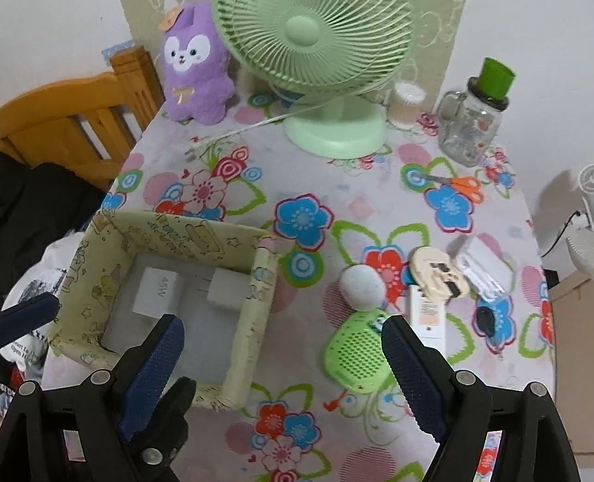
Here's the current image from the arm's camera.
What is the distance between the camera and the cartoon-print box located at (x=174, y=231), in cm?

26.0

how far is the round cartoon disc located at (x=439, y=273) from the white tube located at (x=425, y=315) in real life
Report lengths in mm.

53

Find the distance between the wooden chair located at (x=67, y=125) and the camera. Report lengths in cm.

53.3

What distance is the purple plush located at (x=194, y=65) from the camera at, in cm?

36.7

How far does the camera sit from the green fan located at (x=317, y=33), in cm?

21.2

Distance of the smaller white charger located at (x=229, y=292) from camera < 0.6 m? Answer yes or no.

Yes

